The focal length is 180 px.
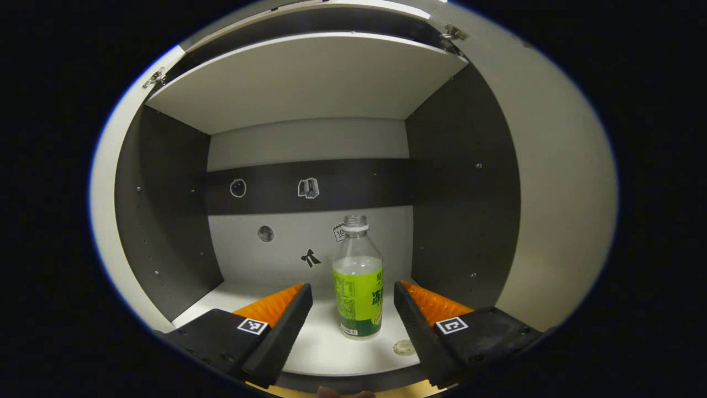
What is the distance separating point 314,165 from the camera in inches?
14.53

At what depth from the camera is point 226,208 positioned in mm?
348

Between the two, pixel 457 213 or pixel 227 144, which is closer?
pixel 457 213

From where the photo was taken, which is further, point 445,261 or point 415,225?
point 415,225

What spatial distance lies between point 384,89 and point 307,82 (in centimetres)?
13.3

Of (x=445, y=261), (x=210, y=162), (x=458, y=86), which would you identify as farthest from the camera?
(x=210, y=162)

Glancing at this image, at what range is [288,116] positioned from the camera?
0.338 metres

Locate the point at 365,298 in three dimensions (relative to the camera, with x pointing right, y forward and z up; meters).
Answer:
(0.016, 0.183, -0.133)

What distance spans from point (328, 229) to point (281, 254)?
13.2 cm

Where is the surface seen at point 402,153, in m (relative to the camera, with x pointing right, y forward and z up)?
(0.118, 0.390, 0.127)

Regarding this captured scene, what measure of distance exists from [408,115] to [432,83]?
0.477 feet

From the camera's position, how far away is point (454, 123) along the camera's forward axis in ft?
0.679

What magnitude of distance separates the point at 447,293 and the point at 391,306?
11.7 cm

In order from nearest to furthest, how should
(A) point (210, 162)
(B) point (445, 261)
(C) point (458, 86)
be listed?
(C) point (458, 86), (B) point (445, 261), (A) point (210, 162)

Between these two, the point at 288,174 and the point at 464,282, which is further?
the point at 288,174

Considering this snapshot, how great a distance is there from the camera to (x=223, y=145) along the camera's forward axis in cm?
33.9

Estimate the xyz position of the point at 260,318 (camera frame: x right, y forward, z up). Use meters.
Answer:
(-0.059, 0.078, -0.085)

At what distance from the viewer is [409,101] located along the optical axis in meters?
0.291

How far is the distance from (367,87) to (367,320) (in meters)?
0.410

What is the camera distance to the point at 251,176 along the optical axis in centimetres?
35.3

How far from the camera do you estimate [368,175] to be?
15.01 inches

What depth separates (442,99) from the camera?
219 mm

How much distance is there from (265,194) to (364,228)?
0.266m
